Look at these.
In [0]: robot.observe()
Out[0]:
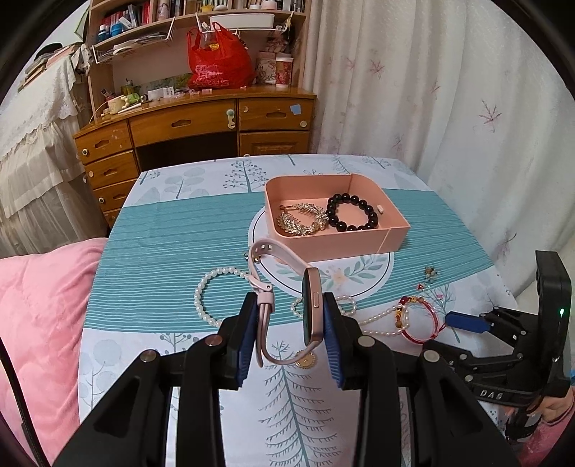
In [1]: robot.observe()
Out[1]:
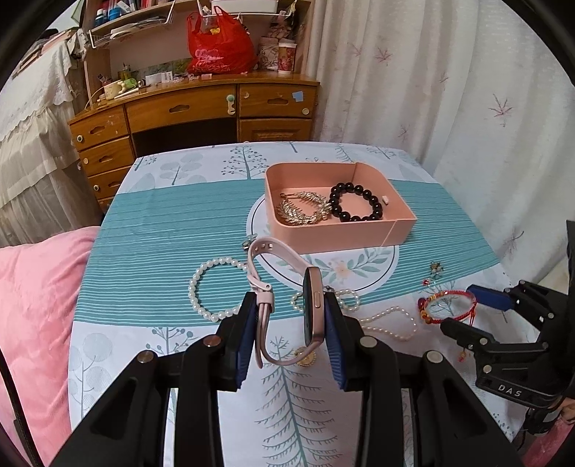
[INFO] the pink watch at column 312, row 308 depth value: 10.7 cm
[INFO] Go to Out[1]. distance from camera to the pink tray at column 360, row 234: 24.9 cm
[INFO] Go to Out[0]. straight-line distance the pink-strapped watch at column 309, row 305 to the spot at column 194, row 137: 97.7 cm
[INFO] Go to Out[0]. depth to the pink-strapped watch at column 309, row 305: 10.9 cm
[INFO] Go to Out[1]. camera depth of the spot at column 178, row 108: 74.5 cm
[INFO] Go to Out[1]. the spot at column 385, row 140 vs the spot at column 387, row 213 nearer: the spot at column 387, row 213
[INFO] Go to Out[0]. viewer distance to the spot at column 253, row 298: 10.9 cm
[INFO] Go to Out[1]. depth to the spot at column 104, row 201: 92.0 cm
